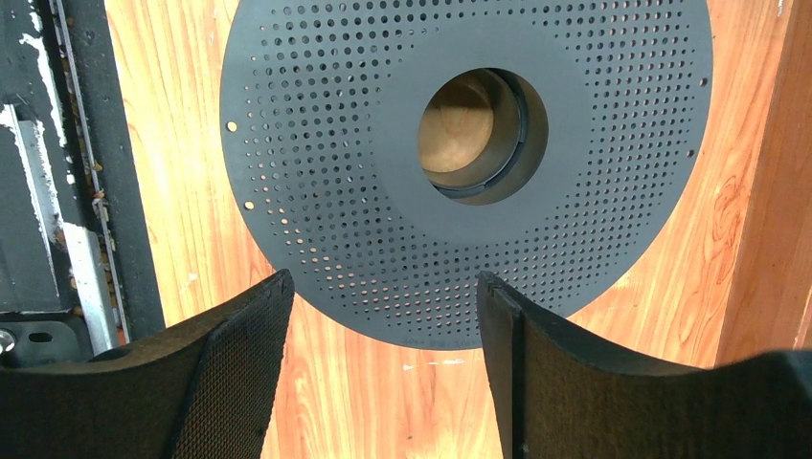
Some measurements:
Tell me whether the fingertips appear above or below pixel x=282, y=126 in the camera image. The fingertips appear below pixel x=282, y=126 in the camera image.
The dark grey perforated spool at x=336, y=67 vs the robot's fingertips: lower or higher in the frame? The dark grey perforated spool at x=336, y=67 is higher in the frame.
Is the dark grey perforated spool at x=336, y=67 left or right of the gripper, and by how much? 1.8 centimeters left, roughly.
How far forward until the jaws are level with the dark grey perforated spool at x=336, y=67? Around 5.8 centimeters forward.
